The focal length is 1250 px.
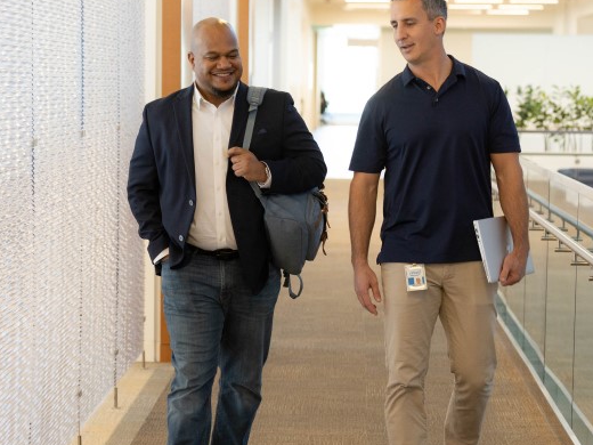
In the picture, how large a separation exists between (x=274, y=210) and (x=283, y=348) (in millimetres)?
3554

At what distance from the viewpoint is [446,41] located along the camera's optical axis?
45.5 metres

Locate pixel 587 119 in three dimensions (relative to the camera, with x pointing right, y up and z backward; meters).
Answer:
(4.37, 1.55, -18.88)

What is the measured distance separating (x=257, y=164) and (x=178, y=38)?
2.87 meters

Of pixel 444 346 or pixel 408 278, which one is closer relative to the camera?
pixel 408 278

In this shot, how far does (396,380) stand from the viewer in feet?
13.5

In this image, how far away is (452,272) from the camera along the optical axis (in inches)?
160

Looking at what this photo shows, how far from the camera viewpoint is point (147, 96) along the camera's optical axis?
6.57 m

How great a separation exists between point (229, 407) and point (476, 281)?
0.95 m

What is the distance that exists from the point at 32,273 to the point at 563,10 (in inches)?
1473

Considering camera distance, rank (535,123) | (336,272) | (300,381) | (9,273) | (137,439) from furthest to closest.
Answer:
(535,123) > (336,272) > (300,381) > (137,439) > (9,273)

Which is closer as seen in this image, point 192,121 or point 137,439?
point 192,121

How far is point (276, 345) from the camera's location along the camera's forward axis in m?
7.59

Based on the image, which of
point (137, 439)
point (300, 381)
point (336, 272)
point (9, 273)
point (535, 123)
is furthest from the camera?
point (535, 123)

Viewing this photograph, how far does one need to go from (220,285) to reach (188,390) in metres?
0.36

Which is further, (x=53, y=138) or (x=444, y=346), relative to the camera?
(x=444, y=346)

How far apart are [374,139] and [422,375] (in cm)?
79

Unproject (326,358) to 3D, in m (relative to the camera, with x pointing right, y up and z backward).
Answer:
(0.17, -0.78, -7.19)

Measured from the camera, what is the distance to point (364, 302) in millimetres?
4105

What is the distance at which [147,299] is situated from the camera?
7024mm

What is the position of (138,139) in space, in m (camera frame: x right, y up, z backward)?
(-0.53, 0.28, -4.15)

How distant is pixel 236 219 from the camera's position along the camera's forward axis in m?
4.00

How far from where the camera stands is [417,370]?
4.09 metres
